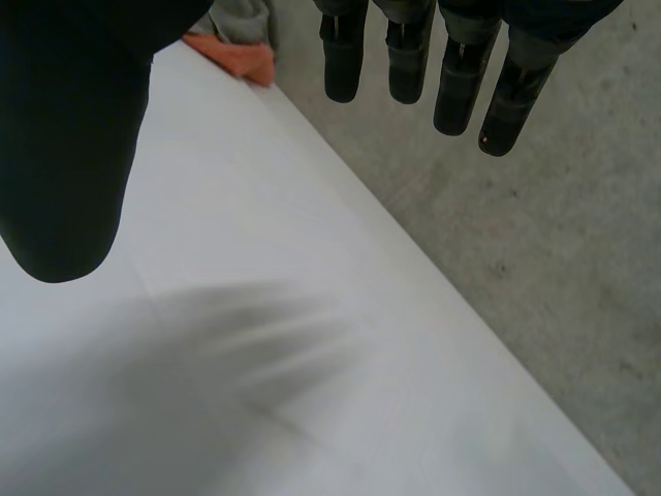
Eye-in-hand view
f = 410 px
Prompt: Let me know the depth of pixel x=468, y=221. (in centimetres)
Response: 66.0 cm

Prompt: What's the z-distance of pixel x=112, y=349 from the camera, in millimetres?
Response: 179 mm

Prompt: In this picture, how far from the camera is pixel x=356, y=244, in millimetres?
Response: 482 mm

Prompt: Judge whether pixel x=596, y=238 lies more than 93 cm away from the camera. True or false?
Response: False

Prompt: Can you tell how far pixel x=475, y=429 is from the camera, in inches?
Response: 13.9 in

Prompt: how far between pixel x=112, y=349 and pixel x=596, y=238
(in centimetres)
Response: 61.5 cm

